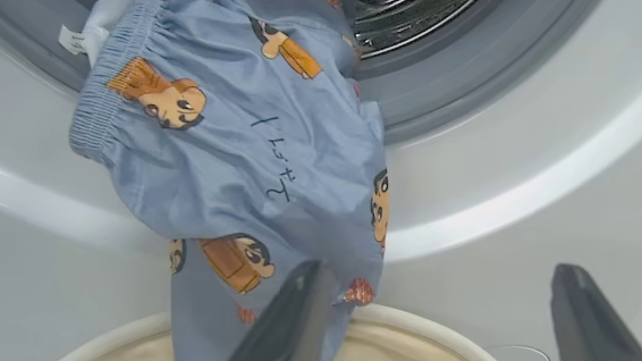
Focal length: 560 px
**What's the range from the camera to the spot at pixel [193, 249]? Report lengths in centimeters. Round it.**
31

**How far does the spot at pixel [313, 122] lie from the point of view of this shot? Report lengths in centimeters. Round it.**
30

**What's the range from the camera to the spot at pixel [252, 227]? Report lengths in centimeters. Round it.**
27

